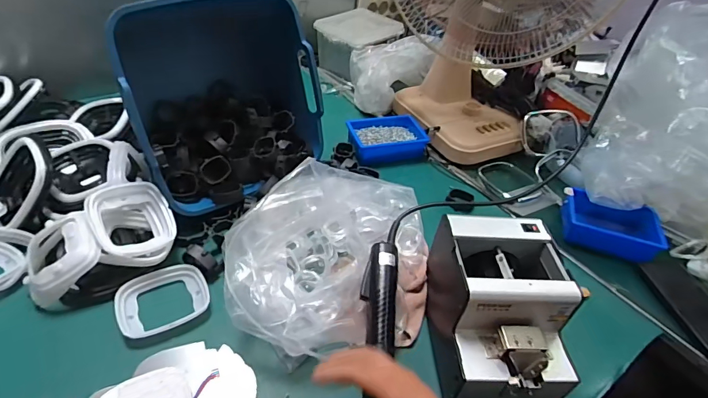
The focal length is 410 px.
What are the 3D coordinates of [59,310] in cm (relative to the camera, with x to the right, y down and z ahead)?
(-37.3, 14.1, 51.8)

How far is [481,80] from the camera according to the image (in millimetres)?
940

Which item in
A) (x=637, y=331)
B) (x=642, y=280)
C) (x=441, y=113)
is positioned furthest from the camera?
(x=441, y=113)

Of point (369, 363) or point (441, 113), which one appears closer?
point (369, 363)

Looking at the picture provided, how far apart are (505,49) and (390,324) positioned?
73.1 centimetres

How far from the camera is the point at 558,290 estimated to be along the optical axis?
427 millimetres

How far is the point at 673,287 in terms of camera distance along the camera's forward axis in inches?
24.11

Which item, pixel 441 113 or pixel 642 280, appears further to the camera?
pixel 441 113

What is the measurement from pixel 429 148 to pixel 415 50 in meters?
0.25

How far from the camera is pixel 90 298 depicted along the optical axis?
1.762 ft

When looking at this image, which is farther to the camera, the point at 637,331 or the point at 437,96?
the point at 437,96

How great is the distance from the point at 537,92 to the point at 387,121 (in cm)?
35.8

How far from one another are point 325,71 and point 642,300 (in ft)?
2.82

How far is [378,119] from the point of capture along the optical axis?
87.3cm

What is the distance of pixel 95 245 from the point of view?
506mm

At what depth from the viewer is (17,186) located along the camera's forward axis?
2.025ft

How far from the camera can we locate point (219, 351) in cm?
47.2

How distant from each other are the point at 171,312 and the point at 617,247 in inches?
26.50

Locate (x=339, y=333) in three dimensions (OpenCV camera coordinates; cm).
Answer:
(-1.8, 16.1, 49.1)

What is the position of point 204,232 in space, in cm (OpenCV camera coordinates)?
(-22.4, 5.0, 61.4)

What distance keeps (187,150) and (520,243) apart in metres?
0.50

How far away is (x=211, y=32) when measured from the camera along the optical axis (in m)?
0.68

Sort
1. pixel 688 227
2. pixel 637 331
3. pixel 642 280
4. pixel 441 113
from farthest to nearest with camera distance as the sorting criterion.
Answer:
pixel 441 113
pixel 688 227
pixel 642 280
pixel 637 331
